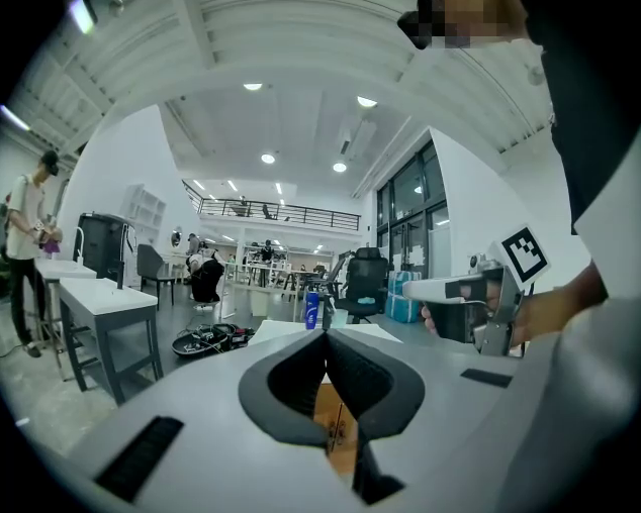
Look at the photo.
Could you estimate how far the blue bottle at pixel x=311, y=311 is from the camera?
Approximately 2.2 ft.
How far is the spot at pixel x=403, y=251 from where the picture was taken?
Approximately 13.4 ft.
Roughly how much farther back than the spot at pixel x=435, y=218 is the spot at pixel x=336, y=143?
Approximately 5.2 ft.
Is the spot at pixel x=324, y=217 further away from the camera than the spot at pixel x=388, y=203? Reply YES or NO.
YES.
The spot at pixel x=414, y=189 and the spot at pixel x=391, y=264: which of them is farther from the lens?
The spot at pixel x=391, y=264.
